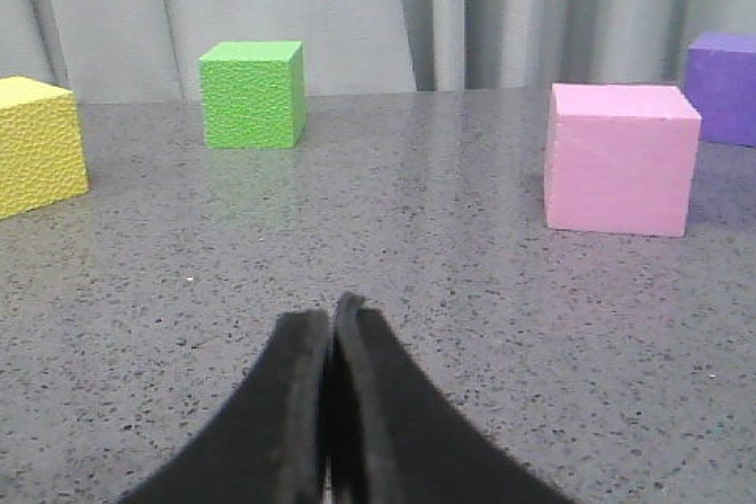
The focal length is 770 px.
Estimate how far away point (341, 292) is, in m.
0.32
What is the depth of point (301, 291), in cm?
32.7
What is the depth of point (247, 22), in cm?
62.5
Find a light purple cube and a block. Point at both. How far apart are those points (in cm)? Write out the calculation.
Light purple cube: at (741, 74), depth ≈ 47.8 cm
Block: at (5, 149), depth ≈ 40.2 cm
Offset in the image plane ≈ 42.5 cm
Depth offset = 47.8 - 40.2 = 7.6 cm
Straight-line distance = √(offset in the image plane² + depth offset²) = √(42.5² + 7.6²) = 43.2 cm
